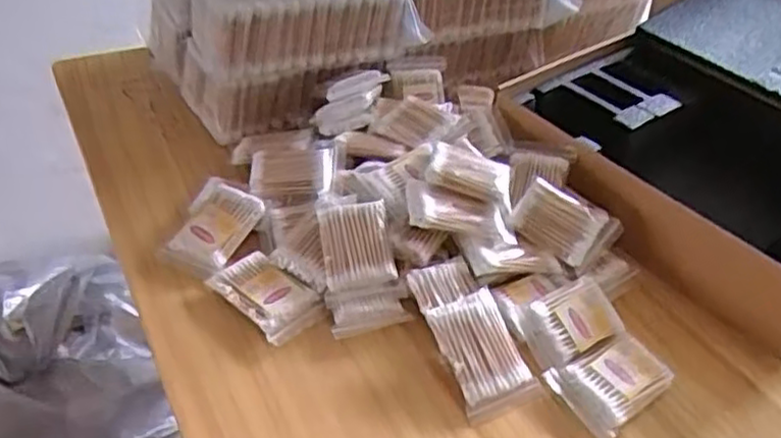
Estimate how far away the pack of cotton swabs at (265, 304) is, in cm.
59.6
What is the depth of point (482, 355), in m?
0.55
